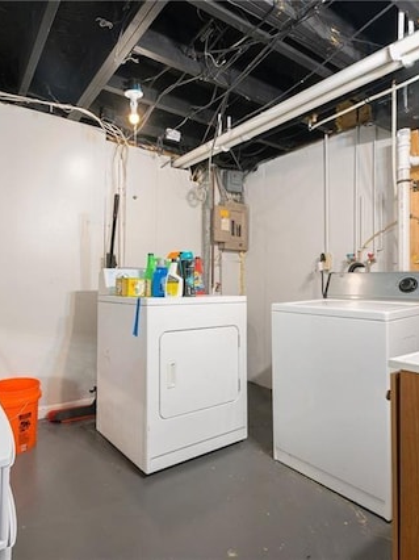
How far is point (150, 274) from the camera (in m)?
1.957
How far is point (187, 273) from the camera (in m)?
2.049
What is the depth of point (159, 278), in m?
1.881
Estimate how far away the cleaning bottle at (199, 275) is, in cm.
211.2
